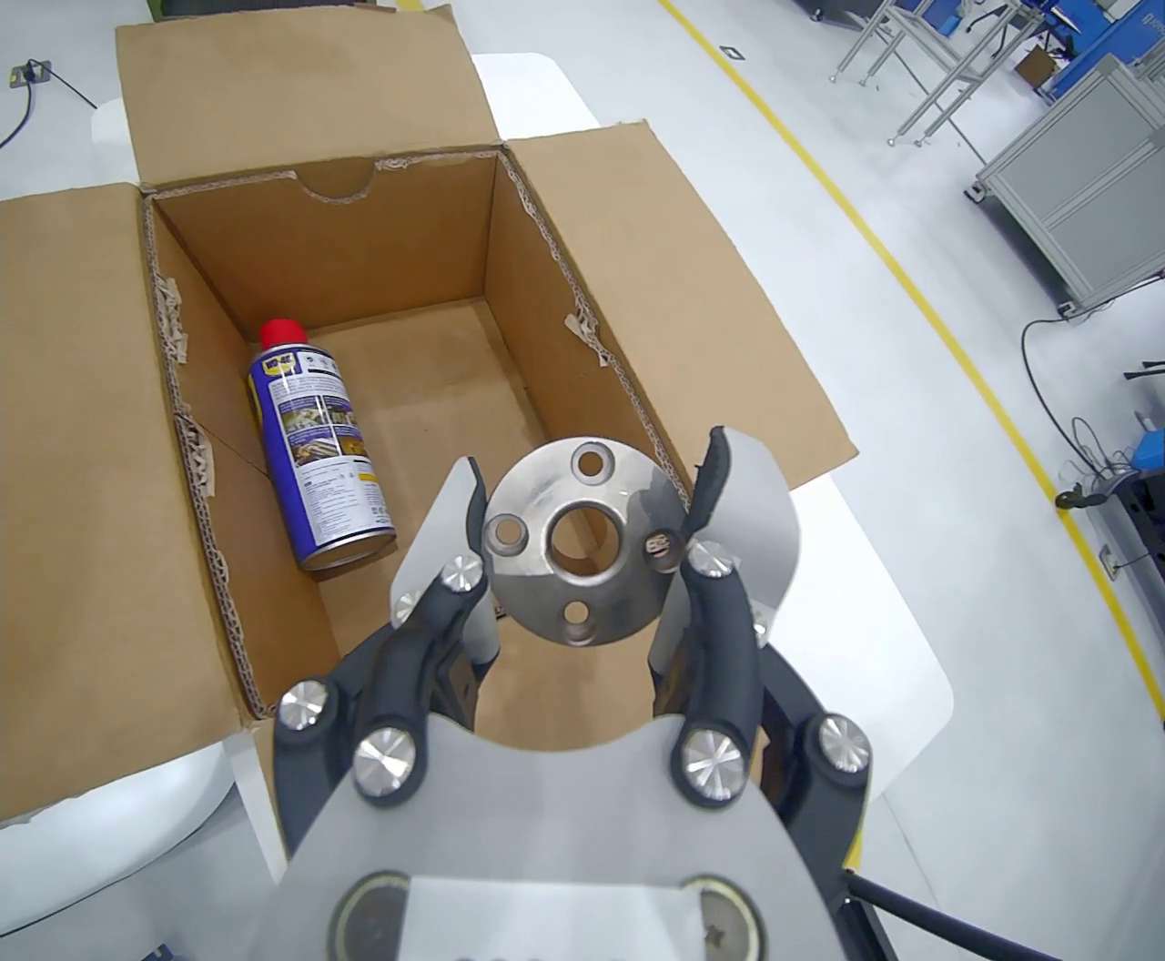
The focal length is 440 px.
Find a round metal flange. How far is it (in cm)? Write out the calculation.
Pixel: (568, 475)
Opposite edges: (557, 642), (601, 440)
Apparent size = √((601 − 557)² + (642 − 440)²) = 207 px
True size ≈ 5.7 cm
Distance from the camera = focal length × true size ÷ apparent size = 440 × 5.7 ÷ 207 = 12.1 cm
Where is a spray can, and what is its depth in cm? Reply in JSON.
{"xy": [338, 519], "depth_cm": 28.3}
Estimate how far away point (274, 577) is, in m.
0.24
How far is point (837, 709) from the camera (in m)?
0.39
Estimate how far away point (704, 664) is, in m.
0.07
